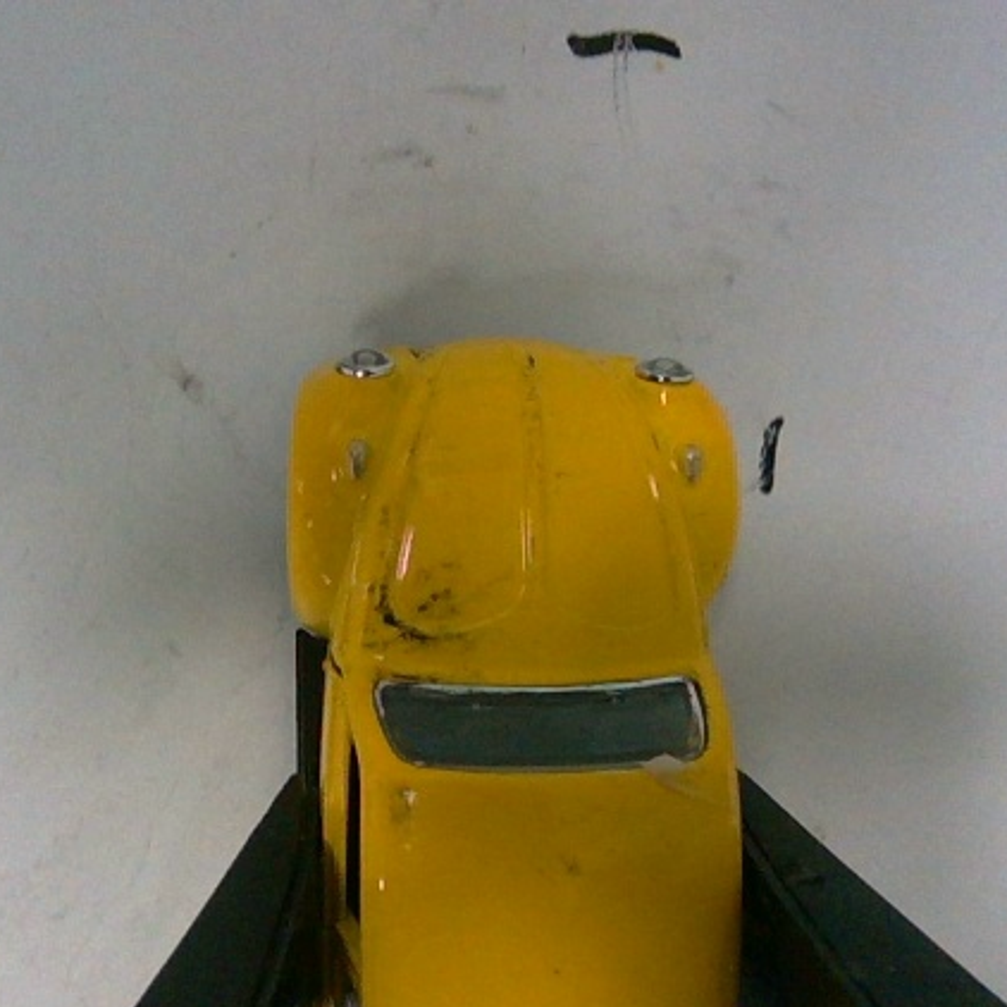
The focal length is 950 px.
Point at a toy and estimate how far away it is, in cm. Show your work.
Position in the image: (521, 717)
Edge pixels: (322, 744), (727, 741)
Size in pixels = sqrt((727 - 322)^2 + (744 - 741)^2) = 405 px
Real size: about 3.5 cm
Depth = focal length * real size / size in pixels = 950 * 3.5 / 405 = 8.2 cm
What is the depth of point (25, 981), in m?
0.11
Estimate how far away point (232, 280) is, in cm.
10.9
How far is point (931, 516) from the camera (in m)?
0.12
